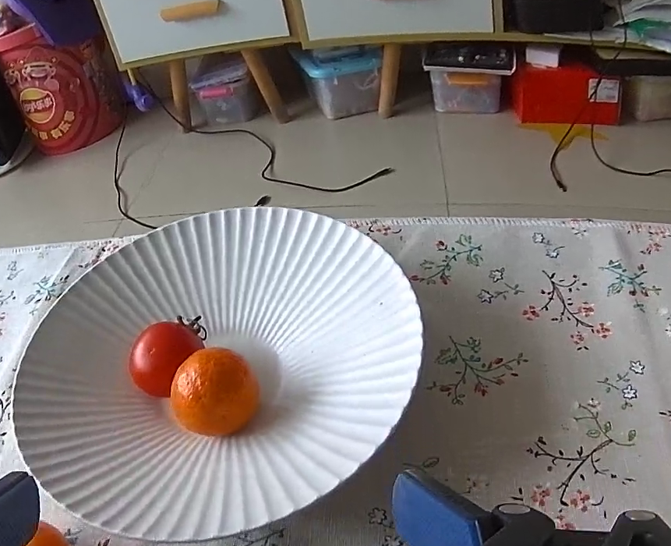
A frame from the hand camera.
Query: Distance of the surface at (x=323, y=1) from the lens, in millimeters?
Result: Approximately 997 mm
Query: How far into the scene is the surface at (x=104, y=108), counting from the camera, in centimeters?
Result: Approximately 127.3 cm
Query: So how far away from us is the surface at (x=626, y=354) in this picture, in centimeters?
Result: Approximately 29.2 cm
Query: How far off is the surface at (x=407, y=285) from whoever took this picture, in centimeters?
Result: Approximately 28.2 cm
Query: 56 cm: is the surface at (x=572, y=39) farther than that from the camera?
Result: Yes
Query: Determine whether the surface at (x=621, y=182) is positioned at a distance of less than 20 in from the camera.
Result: No
